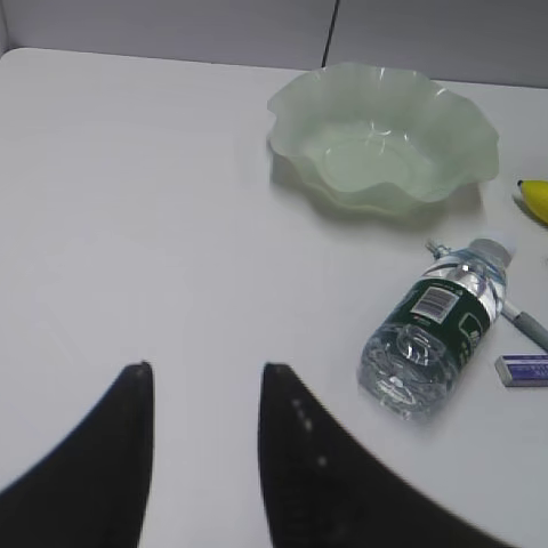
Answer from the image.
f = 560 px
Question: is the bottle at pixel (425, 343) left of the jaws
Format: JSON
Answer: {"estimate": false}

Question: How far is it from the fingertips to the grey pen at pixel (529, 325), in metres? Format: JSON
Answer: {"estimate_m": 0.406}

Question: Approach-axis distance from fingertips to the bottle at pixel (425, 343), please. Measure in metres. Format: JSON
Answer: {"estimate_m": 0.219}

